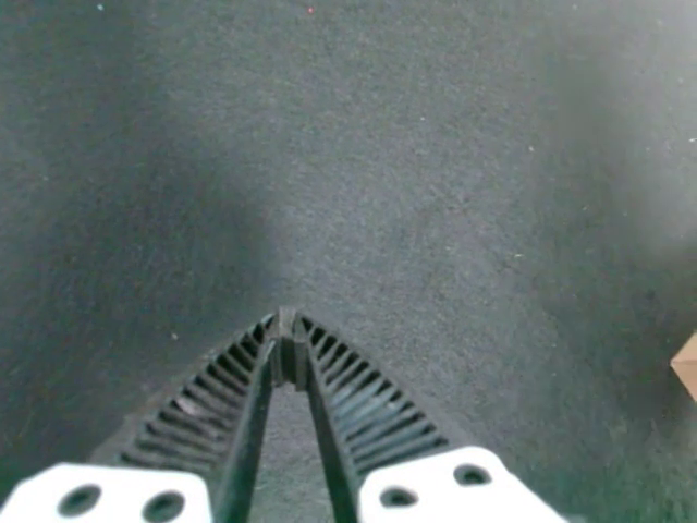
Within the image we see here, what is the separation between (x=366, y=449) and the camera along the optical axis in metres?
0.084

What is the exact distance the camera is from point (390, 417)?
0.090 meters

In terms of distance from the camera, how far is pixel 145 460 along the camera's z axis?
8.0 centimetres
